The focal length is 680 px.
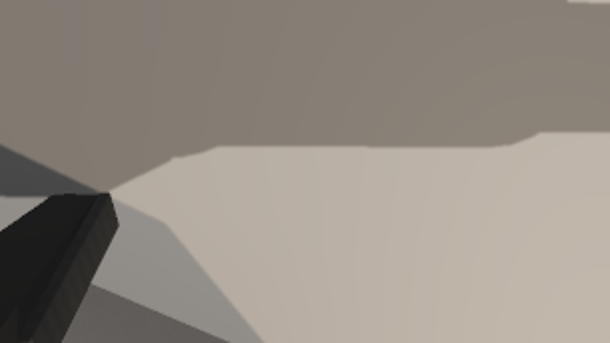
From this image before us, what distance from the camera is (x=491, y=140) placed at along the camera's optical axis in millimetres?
124

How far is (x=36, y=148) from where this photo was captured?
0.14 meters

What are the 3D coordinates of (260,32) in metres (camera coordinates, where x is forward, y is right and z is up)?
(0.115, -0.007, 0.023)

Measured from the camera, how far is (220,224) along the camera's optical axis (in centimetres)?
14.4

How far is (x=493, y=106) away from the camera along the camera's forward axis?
0.390 feet

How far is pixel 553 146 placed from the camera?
0.12 meters

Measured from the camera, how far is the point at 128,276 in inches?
6.17

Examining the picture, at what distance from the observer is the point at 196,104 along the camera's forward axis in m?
0.12

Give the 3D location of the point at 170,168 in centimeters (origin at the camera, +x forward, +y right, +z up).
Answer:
(13.6, -2.6, 0.1)

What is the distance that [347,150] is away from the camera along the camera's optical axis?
0.422 ft

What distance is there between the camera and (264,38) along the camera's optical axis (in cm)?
11.5
